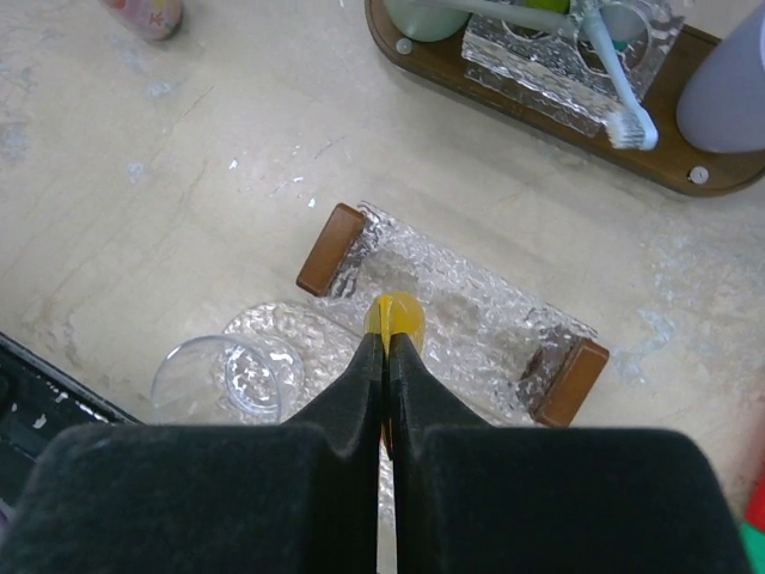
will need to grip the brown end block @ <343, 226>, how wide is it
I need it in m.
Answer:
0.020 metres.
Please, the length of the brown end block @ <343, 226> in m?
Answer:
0.057 metres.
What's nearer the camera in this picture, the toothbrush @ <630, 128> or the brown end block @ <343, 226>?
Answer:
The toothbrush.
